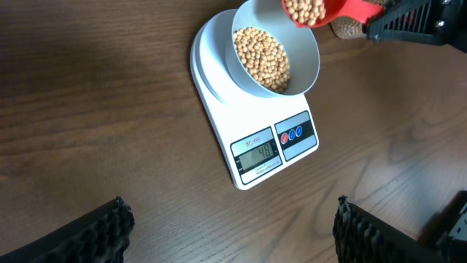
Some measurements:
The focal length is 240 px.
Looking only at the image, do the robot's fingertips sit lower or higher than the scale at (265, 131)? lower
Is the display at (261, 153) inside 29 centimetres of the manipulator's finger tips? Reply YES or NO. YES
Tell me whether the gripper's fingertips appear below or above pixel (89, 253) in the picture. above
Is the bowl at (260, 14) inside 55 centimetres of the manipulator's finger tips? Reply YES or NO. YES
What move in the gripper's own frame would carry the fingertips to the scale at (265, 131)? right by 4.0 centimetres, then down by 6.7 centimetres, then forward by 21.4 centimetres
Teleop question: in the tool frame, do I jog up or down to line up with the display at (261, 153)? down
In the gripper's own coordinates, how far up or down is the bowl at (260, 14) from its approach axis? up by 7.4 centimetres
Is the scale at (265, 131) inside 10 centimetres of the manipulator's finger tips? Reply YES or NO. NO
